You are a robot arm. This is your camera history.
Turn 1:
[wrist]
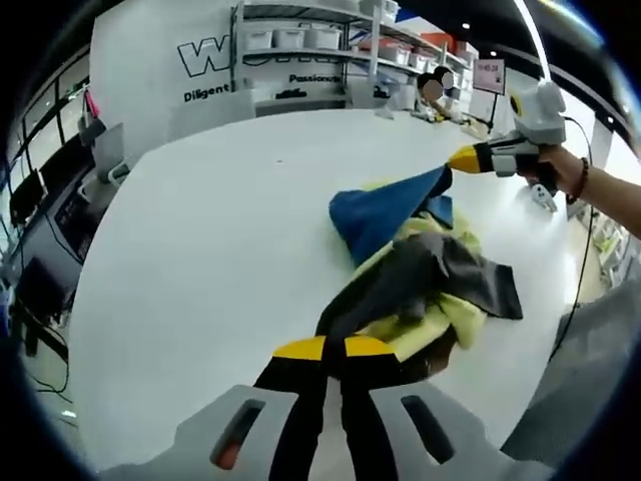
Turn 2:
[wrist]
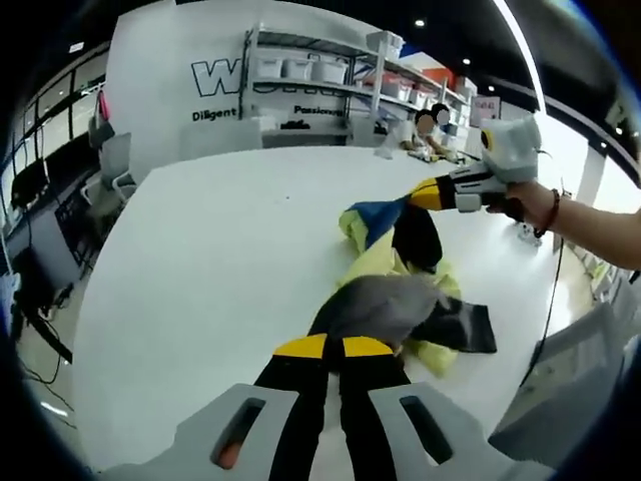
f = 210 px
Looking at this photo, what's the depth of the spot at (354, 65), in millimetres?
2319
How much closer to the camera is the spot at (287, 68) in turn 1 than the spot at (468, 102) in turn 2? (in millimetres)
1041
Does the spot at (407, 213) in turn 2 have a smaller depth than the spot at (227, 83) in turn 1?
yes
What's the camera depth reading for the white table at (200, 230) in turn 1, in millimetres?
270
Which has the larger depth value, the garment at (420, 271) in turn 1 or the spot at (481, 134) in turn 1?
spot at (481, 134) in turn 1
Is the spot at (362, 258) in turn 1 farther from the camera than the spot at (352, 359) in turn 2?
yes
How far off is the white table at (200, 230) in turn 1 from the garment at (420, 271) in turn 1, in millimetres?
282
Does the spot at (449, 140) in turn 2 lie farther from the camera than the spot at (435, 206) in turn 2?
yes
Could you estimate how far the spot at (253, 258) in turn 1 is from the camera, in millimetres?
240
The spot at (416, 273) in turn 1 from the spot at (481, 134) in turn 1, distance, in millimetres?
1398
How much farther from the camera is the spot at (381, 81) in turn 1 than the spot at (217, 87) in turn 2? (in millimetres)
870
